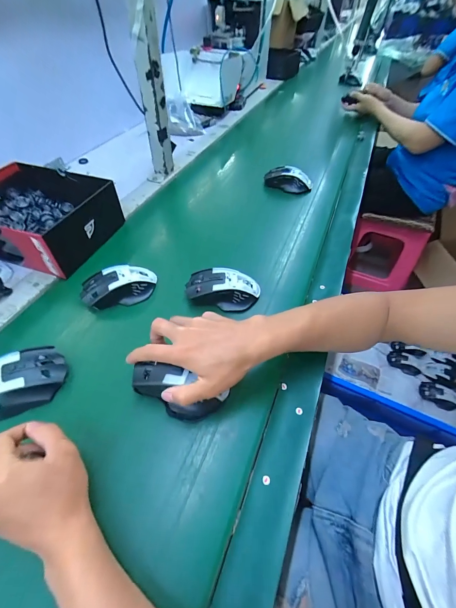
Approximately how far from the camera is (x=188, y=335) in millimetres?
326

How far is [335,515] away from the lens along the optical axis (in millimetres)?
414

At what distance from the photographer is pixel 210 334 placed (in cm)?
32.5

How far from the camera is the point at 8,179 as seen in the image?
58.1 centimetres

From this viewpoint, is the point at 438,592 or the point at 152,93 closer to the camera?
the point at 438,592

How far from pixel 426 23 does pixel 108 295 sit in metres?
2.82

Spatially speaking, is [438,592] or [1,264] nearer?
[438,592]

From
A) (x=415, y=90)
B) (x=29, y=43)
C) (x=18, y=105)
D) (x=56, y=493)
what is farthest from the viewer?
(x=415, y=90)

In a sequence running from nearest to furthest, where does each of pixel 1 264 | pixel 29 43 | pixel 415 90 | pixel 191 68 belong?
pixel 1 264, pixel 29 43, pixel 191 68, pixel 415 90

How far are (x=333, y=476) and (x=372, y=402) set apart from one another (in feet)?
1.60

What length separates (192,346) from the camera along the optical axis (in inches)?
12.51

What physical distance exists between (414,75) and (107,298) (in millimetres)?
2300

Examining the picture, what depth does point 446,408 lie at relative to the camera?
2.949 feet

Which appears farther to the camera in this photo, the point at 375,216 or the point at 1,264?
the point at 375,216

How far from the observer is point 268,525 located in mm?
288

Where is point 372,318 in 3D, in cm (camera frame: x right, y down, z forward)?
(19.3, 2.0, 38.5)

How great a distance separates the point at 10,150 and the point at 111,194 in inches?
27.75

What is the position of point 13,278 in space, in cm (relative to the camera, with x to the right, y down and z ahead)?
(-36.8, -4.4, 49.4)

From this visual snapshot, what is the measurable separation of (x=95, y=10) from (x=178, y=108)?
315 millimetres

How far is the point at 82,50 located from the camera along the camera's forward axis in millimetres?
701

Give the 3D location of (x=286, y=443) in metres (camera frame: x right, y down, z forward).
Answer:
(0.068, 0.163, 0.335)

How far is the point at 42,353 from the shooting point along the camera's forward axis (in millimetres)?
374

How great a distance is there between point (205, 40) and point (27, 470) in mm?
1405
